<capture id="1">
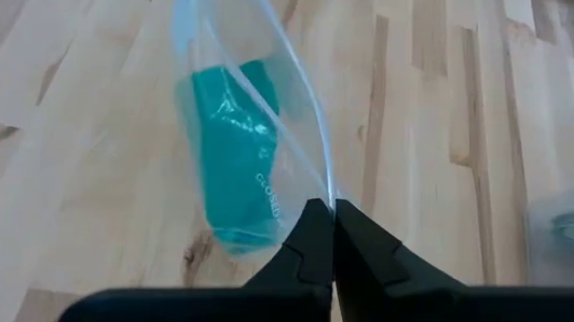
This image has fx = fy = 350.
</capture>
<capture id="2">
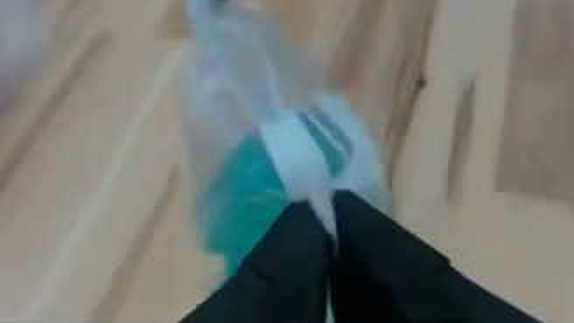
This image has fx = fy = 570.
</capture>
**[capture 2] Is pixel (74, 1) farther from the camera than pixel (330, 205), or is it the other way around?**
pixel (74, 1)

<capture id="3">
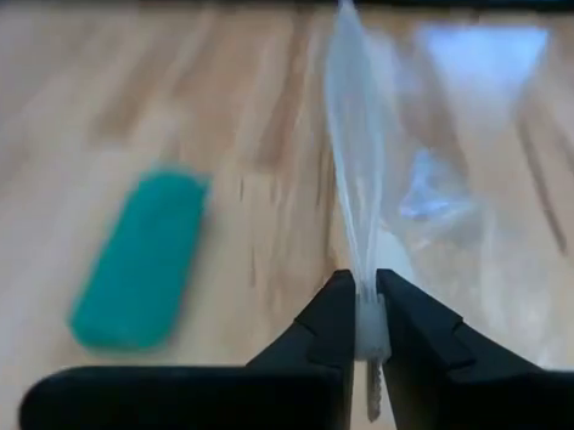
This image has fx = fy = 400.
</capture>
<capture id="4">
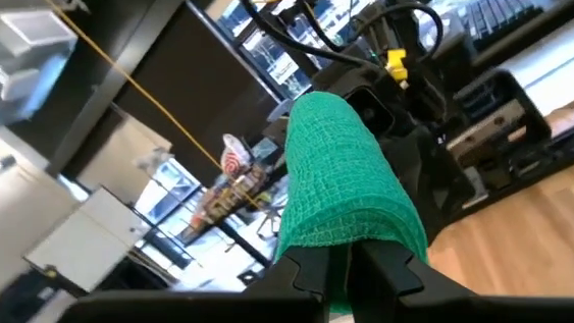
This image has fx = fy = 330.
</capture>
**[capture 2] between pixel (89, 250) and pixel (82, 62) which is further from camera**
Farther: pixel (82, 62)

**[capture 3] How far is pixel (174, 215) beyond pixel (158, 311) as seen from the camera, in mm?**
Roughly 35 millimetres farther from the camera.

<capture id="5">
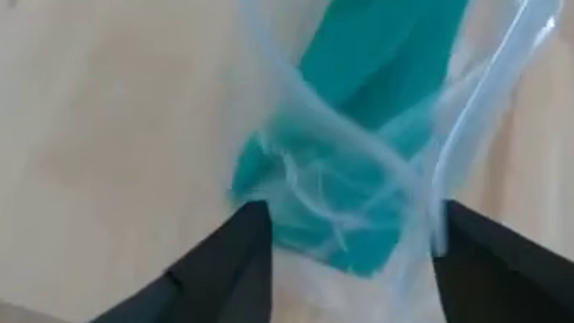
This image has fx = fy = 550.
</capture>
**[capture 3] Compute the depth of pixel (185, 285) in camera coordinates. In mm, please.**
That's 229 millimetres.

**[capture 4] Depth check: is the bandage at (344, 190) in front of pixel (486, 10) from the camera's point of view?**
Yes.

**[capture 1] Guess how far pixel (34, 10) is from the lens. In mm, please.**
Maybe 297 millimetres.

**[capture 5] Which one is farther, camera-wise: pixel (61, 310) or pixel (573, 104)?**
Farther: pixel (573, 104)

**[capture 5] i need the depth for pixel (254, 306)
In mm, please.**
It's roughly 88 millimetres from the lens.

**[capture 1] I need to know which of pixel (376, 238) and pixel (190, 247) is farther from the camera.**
Pixel (190, 247), it's more distant.

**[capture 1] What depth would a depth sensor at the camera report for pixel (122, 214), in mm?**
About 256 millimetres.

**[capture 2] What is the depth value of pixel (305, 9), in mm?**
Pixel (305, 9) sits about 430 millimetres away.

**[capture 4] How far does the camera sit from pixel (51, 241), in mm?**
3778 millimetres.

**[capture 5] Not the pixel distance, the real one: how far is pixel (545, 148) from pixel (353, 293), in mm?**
Best guess: 165 millimetres.

